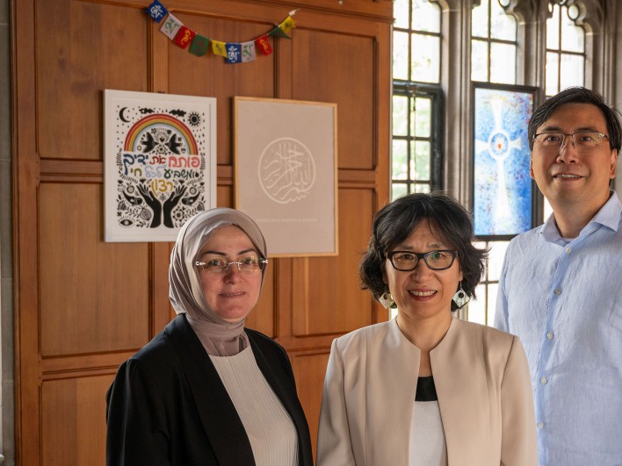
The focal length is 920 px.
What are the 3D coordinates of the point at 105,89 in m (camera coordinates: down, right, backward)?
(-0.60, -0.85, -3.94)

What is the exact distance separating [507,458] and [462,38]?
368 cm

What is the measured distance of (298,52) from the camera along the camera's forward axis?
4.46 meters

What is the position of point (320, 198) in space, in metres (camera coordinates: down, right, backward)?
(-0.17, 0.05, -4.51)

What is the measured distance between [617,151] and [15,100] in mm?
2500

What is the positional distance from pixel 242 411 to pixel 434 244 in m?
0.57

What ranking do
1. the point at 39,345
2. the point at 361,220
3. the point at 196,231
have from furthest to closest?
the point at 361,220 > the point at 39,345 > the point at 196,231

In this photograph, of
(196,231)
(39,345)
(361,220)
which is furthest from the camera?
(361,220)

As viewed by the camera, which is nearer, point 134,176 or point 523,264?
point 523,264

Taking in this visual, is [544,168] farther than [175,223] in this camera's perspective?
No

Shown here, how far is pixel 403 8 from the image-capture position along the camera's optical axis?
5.11 meters

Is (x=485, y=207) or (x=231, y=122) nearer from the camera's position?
(x=231, y=122)

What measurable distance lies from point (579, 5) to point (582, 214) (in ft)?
13.0

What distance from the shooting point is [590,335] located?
204 centimetres

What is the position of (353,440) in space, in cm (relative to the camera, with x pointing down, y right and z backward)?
(43, 9, -190)

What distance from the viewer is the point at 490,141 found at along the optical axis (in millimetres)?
5350

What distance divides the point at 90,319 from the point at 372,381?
233cm

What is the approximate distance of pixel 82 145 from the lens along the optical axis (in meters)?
3.93

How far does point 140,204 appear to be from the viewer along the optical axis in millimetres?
4062

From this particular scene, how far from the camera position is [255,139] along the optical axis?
4.33m

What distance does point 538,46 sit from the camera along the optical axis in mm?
5458

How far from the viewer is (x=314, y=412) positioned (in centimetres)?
461

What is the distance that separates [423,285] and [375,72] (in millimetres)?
2973
